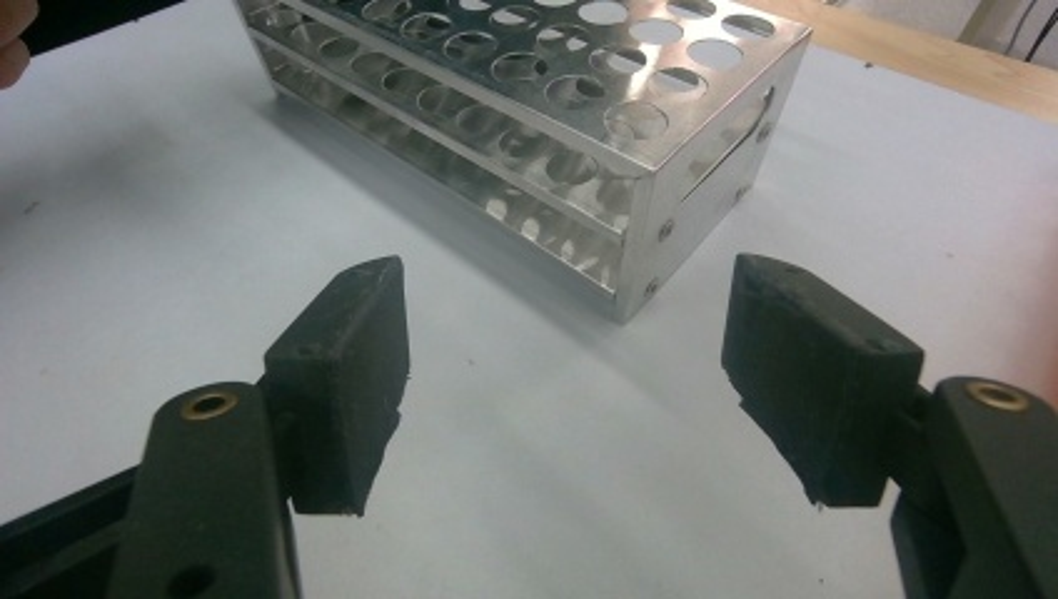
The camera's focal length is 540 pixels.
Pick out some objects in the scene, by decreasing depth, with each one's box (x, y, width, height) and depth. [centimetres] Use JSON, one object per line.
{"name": "metal test tube rack", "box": [235, 0, 576, 322], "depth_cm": 15.7}
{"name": "black plastic part", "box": [721, 255, 202, 252], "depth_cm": 9.0}
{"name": "black plastic part", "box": [260, 257, 149, 260], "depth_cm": 8.2}
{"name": "black plastic part", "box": [0, 469, 135, 130], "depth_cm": 7.2}
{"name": "black plastic part", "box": [926, 377, 132, 222], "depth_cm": 6.9}
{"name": "black plastic part", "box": [107, 384, 192, 215], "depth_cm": 6.2}

